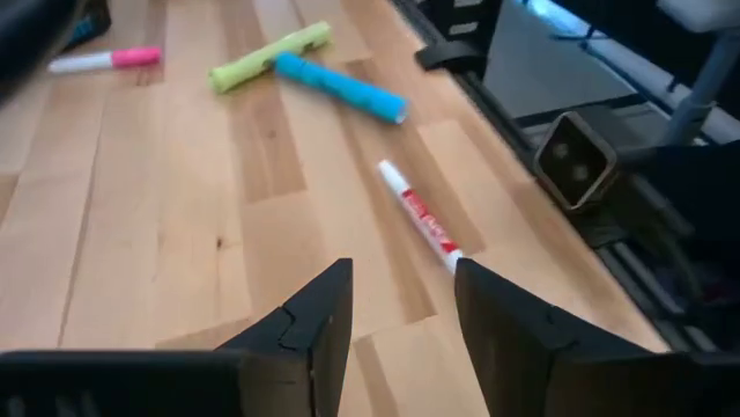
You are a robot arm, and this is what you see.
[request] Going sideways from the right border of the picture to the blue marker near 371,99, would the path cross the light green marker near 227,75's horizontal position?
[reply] No.
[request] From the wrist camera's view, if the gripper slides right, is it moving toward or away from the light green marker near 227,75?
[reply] Away from.
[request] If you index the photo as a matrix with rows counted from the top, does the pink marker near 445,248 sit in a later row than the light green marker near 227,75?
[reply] Yes.
